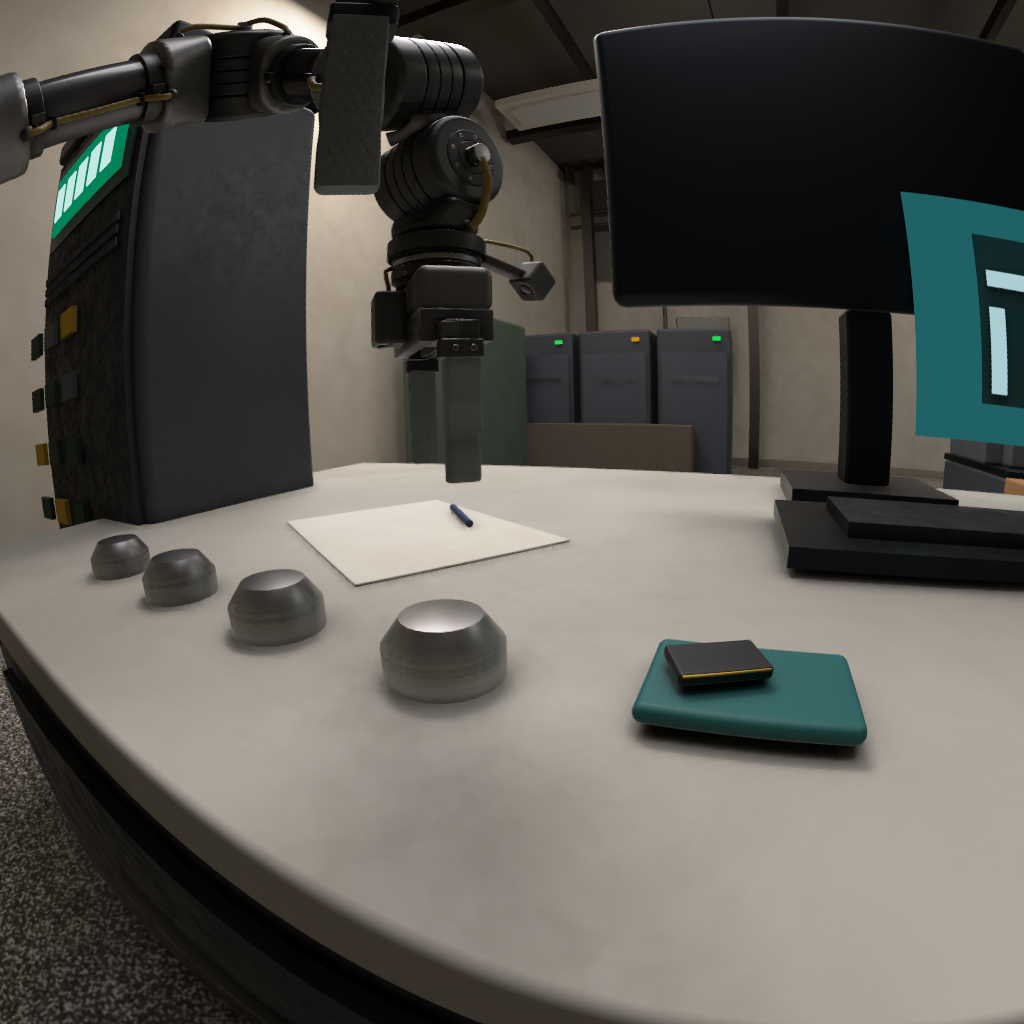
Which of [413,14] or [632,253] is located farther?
[413,14]

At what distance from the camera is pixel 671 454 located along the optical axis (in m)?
4.92

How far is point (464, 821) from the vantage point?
0.714 ft

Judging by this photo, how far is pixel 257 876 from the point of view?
18.9 centimetres

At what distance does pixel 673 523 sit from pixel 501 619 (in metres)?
0.43

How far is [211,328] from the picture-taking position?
0.96 m

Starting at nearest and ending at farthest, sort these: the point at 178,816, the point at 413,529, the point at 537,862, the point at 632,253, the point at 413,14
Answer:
the point at 537,862 < the point at 178,816 < the point at 413,529 < the point at 632,253 < the point at 413,14

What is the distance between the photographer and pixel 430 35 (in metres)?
4.04

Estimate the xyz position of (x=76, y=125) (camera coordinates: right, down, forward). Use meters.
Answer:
(-0.344, -0.305, 0.232)

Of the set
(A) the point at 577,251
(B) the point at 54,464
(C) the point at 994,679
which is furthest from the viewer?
(A) the point at 577,251

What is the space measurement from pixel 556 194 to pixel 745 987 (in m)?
9.52

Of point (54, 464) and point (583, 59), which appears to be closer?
point (54, 464)

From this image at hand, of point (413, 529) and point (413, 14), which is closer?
point (413, 529)

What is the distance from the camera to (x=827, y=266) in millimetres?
780

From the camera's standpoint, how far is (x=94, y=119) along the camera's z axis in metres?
0.24

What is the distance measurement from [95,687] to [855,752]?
1.706 ft

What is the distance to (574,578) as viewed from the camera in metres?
0.56

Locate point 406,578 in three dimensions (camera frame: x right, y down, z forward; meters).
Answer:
(-0.117, 0.074, 0.574)

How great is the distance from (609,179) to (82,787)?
131.7cm

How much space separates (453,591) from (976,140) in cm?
127.5

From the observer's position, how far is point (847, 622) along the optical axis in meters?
0.40

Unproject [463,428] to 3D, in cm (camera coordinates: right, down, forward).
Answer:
(-2.8, -4.8, 29.8)

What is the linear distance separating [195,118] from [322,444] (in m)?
3.63
